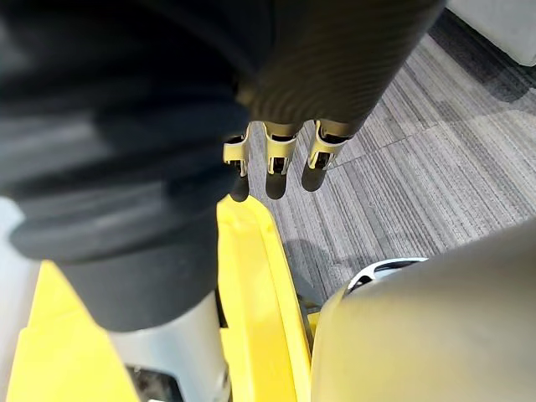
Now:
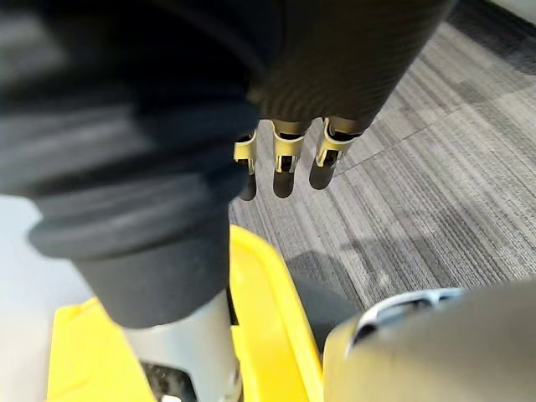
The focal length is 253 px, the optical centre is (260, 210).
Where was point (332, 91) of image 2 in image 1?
on the gripper
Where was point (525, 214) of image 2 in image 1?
[479, 225]
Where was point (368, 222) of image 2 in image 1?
[341, 218]
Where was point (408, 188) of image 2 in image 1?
[380, 192]
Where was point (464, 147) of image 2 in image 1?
[434, 160]
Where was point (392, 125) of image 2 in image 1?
[375, 133]
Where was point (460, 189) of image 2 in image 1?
[425, 197]
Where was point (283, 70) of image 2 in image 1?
on the gripper
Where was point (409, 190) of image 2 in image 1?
[381, 193]
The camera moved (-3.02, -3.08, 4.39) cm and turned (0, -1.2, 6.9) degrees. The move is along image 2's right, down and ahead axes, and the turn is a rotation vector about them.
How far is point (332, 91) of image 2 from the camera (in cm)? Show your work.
Match in image 1: it moves with the camera, so can't triangulate
Depth ≈ 7.3 cm
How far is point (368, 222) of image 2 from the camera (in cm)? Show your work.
Match in image 1: (341, 218)
Lens distortion: small
With the camera's turn undone = (341, 218) rotated by (0, 1.2, -6.9) degrees = (347, 208)
Disparity in x = 347 - 368 = -21 px
Pixels from centre = 347 - 260 = 87 px
Depth = (focal length · move right - pixels from centre · move ahead) / disparity = (253 · (-3.02) - 87 · 4.39) / (-21) = (-764.06 - 381.93) / (-21) = -1145.99 / (-21) = 54.6 cm
